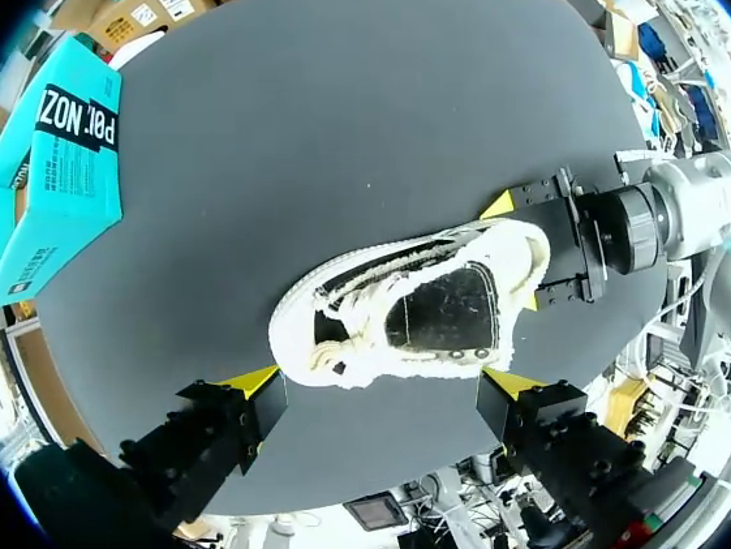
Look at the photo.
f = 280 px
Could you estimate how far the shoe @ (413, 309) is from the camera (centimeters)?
17.3 cm
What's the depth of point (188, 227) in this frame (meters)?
0.230 m
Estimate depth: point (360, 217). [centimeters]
24.4 cm
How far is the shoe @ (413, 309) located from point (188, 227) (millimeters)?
225 mm
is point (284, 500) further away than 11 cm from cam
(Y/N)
Y
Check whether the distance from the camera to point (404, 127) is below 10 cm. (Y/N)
N
